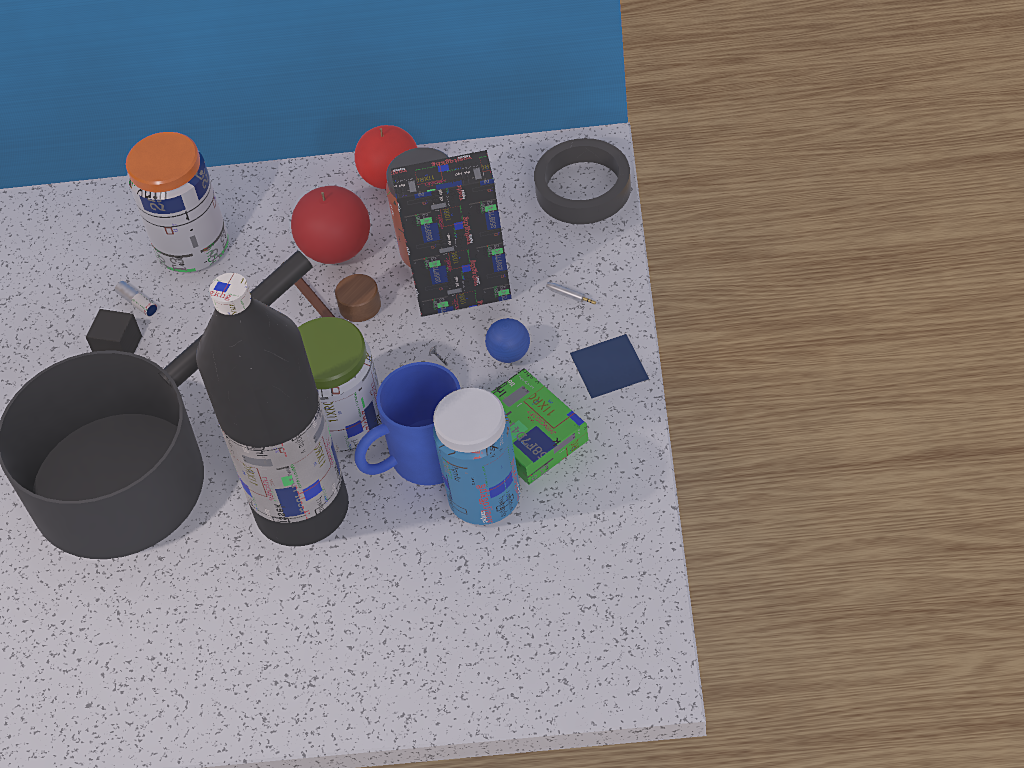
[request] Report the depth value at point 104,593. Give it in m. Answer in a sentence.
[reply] Looking through the camera, point 104,593 is about 1.69 m away.
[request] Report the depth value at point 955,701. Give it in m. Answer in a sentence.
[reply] Looking through the camera, point 955,701 is about 2.41 m away.
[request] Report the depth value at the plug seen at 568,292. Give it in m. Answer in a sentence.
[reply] Looking through the camera, the plug seen at 568,292 is about 1.84 m away.
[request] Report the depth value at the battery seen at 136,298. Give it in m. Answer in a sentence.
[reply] Looking through the camera, the battery seen at 136,298 is about 1.88 m away.
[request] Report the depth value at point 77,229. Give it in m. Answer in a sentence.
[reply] Looking through the camera, point 77,229 is about 1.96 m away.
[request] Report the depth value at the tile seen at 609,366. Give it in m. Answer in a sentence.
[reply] Looking through the camera, the tile seen at 609,366 is about 1.78 m away.
